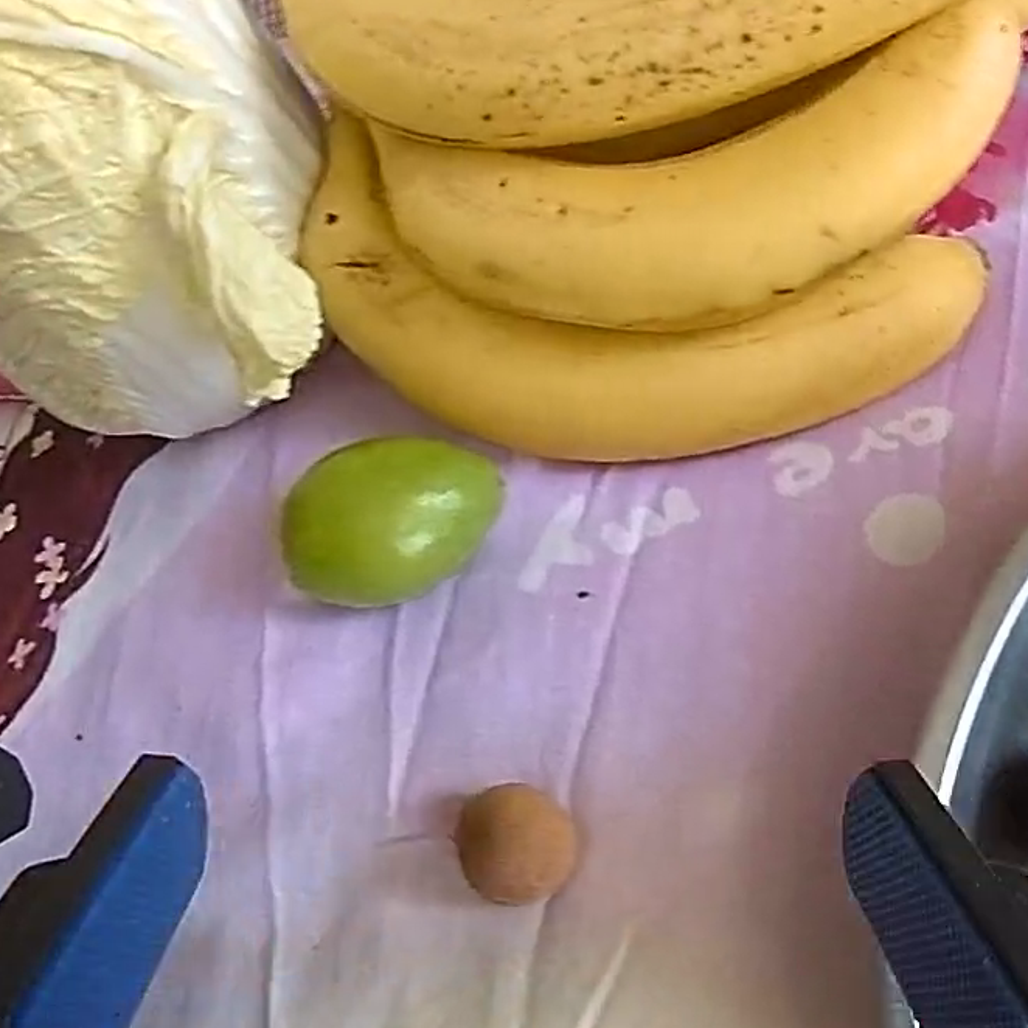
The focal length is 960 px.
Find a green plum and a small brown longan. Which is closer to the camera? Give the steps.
Green plum: at (392, 517), depth ≈ 21.5 cm
Small brown longan: at (519, 843), depth ≈ 18.6 cm
Compare the depths: 18.6 < 21.5
Closer: small brown longan
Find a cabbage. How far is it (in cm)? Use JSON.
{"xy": [65, 142], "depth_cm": 15.8}
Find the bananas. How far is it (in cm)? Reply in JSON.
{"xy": [656, 204], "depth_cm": 19.2}
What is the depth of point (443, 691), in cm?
22.2
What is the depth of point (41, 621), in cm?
26.7
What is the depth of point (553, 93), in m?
0.180
